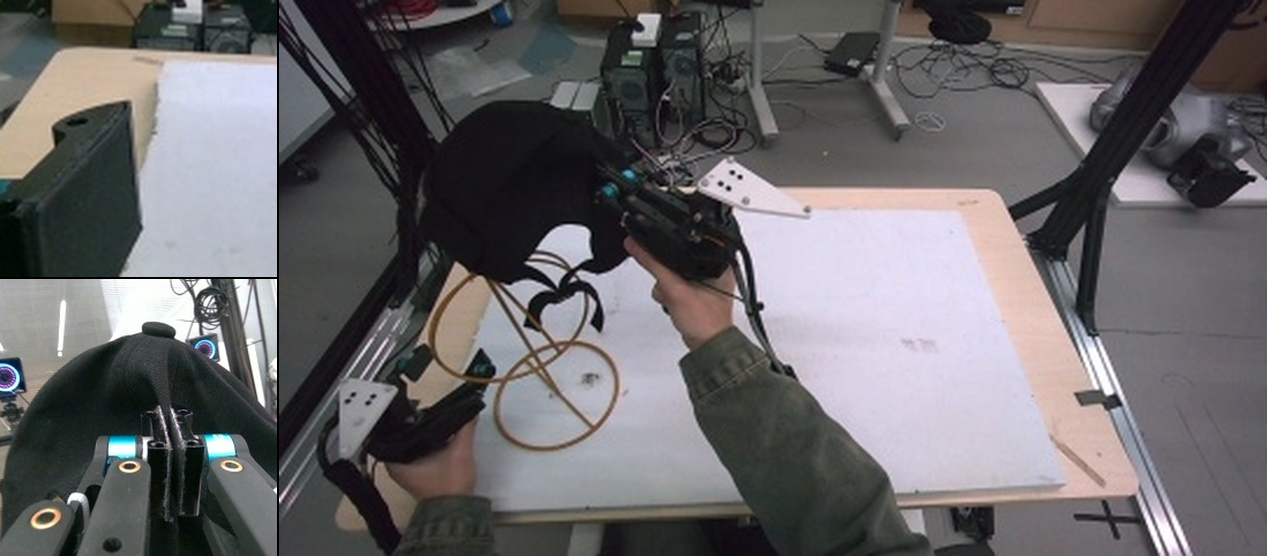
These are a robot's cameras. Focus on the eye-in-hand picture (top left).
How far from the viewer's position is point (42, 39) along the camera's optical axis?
9.677 feet

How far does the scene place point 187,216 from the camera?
26.5 centimetres

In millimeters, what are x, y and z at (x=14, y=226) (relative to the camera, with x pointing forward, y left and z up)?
(70, 14, -10)

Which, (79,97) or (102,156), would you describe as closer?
(102,156)

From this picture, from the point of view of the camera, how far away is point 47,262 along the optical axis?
2.87 inches

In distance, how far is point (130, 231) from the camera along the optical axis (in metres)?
0.100

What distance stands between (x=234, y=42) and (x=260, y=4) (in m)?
0.773

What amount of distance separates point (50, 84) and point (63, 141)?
0.411 m

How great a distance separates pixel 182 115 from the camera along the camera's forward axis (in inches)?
14.92

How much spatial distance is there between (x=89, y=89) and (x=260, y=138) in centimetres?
17.7

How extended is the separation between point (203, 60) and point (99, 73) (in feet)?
0.296

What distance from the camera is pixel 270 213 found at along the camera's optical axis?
26.5 cm

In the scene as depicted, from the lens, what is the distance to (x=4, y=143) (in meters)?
0.389

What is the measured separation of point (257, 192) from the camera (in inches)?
11.19

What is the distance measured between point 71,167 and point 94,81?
41.5 cm

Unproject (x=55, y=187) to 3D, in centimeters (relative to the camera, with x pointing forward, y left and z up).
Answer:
(7.5, 1.0, -0.6)

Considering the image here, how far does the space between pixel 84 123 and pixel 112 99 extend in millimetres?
357

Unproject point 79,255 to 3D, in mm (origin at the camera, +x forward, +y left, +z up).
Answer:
(81, 7, -16)

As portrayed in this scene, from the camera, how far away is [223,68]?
1.547 ft
